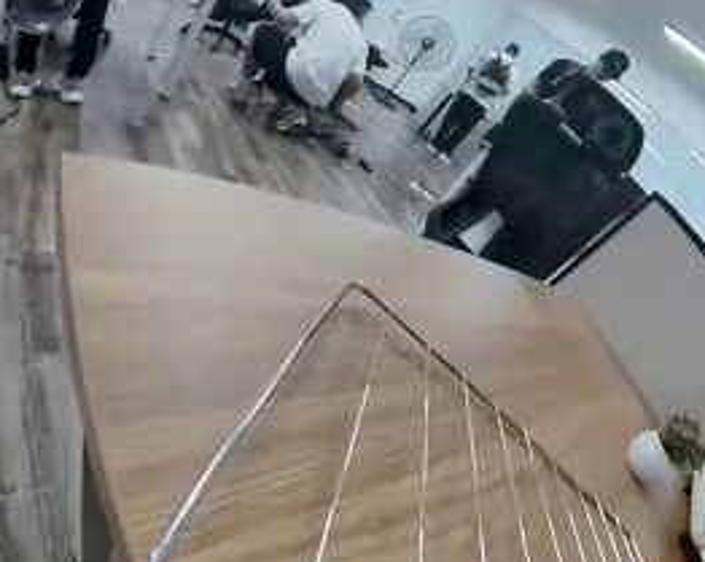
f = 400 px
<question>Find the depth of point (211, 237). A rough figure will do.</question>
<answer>21 cm</answer>
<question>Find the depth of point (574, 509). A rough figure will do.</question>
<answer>23 cm</answer>
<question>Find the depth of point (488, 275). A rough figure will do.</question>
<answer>45 cm</answer>
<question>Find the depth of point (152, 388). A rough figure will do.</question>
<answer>13 cm</answer>
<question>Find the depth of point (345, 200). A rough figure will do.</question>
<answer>244 cm</answer>
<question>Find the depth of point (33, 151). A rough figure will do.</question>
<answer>134 cm</answer>
